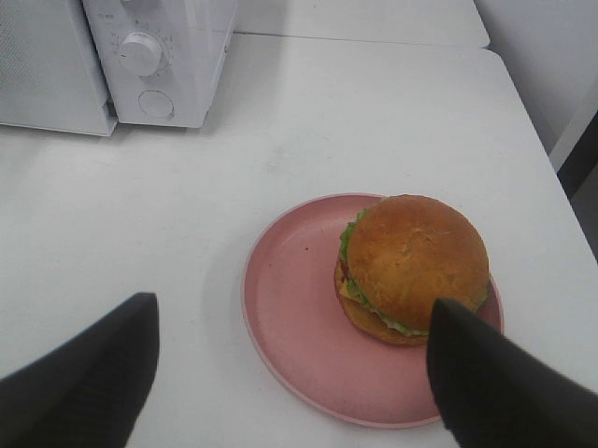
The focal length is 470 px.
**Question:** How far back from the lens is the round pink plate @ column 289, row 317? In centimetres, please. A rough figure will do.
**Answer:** Looks like 38 cm.

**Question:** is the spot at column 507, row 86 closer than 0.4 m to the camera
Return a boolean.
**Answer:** False

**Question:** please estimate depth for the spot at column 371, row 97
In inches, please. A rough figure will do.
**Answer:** It's roughly 23 in from the lens.

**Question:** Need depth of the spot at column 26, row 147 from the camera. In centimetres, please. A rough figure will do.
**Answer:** It's roughly 51 cm from the lens.

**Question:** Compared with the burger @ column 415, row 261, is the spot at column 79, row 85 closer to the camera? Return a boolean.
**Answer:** False

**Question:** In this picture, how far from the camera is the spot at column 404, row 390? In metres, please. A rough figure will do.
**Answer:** It's about 0.34 m away.

